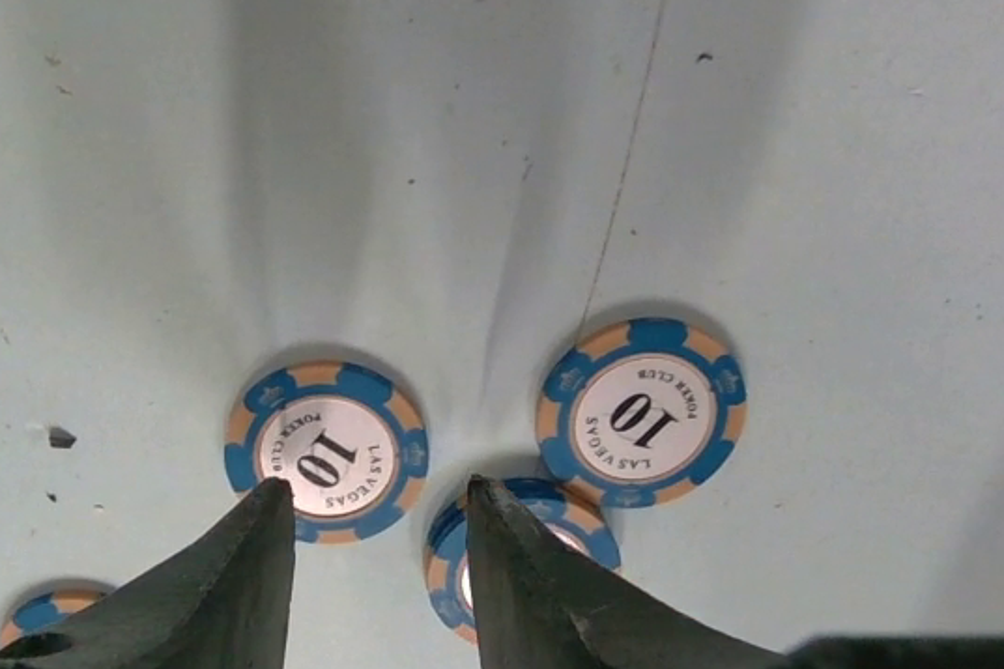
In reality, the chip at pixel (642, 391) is 40 mm wide.
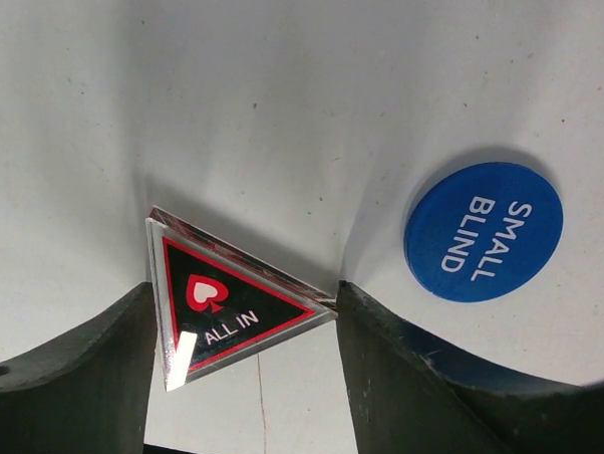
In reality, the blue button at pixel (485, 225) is 49 mm wide.
